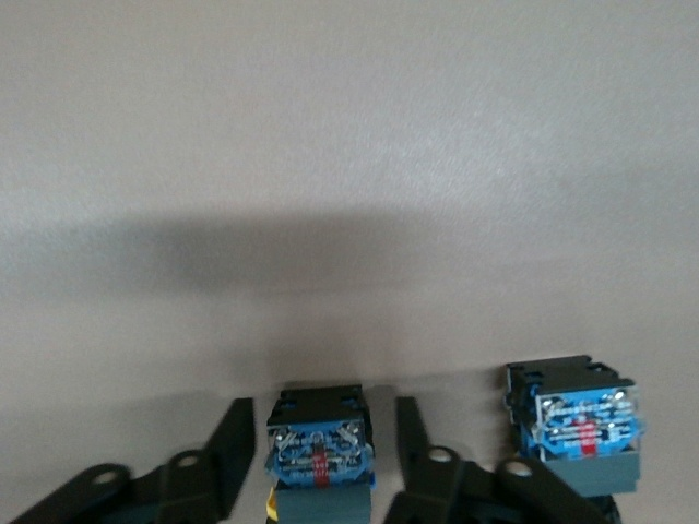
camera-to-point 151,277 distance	155mm
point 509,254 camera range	153mm
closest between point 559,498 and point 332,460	point 559,498
